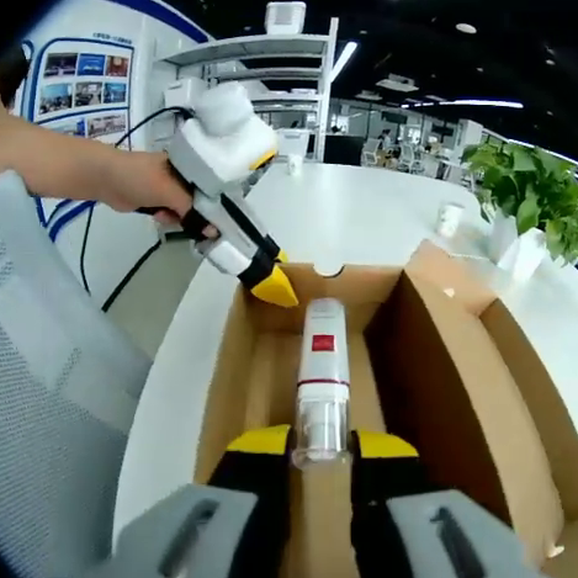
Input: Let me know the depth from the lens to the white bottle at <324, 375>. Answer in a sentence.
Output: The camera sees the white bottle at <324, 375> at a depth of 0.134 m.
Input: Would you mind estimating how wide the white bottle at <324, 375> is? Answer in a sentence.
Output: The real-world width of the white bottle at <324, 375> is close to 0.028 m.
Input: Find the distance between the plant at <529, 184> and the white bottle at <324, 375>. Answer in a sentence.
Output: In the real scene, the plant at <529, 184> and the white bottle at <324, 375> are separated by 0.513 m, point to point.
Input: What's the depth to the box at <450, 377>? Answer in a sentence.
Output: The camera is separated from the box at <450, 377> by 0.164 m.
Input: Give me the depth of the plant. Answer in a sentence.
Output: From the viewpoint of this photo, the plant is 0.334 m away.
